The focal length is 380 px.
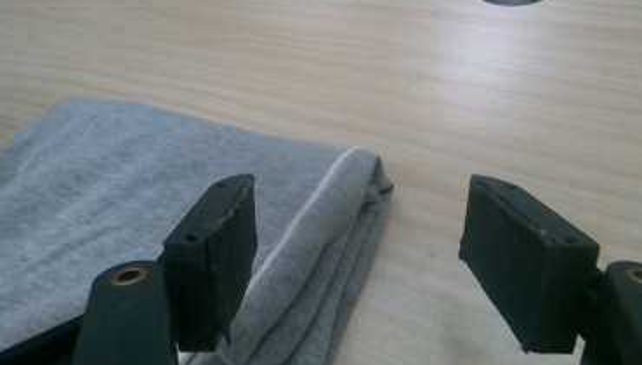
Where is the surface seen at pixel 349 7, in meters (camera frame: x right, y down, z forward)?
(0.020, -0.119, 0.255)

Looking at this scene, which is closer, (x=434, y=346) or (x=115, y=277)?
(x=115, y=277)

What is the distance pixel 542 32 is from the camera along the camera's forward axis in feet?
0.69

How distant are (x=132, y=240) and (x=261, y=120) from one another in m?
0.10

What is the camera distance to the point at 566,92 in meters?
0.18

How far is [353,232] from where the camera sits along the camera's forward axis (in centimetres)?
14.7

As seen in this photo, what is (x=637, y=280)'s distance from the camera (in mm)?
62

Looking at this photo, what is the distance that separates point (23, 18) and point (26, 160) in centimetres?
22.1

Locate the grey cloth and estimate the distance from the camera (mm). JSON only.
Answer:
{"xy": [132, 192], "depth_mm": 160}

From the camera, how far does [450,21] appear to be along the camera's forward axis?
0.750ft

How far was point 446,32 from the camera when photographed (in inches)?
8.80

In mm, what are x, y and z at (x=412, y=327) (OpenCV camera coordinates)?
(33, 53, 137)

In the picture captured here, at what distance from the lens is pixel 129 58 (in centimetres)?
26.7

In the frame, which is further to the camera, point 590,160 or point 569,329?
point 590,160

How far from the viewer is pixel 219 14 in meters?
0.28

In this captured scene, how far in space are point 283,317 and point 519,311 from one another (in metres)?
0.07

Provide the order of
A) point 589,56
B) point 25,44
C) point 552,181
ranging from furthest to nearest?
1. point 25,44
2. point 589,56
3. point 552,181

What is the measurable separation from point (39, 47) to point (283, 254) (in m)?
0.31
